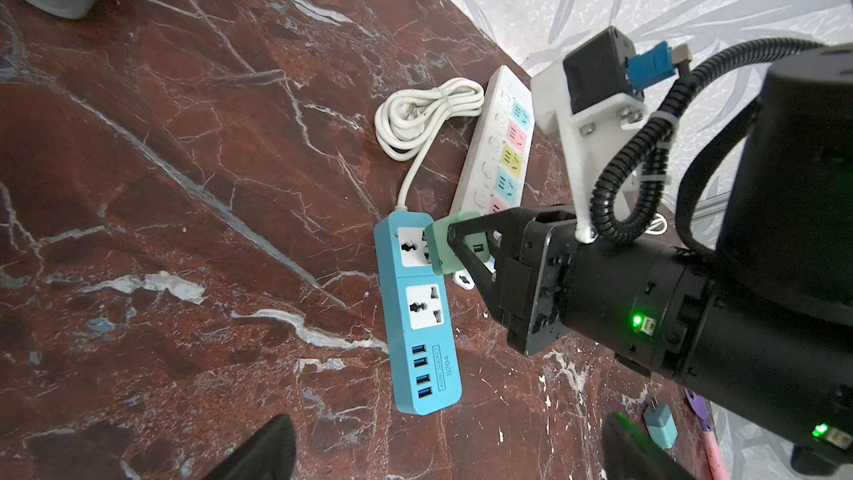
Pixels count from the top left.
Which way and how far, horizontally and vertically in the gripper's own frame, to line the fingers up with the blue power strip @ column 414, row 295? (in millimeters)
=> It's 27 millimeters to the left and 64 millimeters down in the gripper's frame.
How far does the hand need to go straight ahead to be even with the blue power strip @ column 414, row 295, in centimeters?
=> Estimated 16.4 centimeters.
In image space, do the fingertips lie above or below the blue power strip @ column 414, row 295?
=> In the 2D image, the fingertips are below the blue power strip @ column 414, row 295.
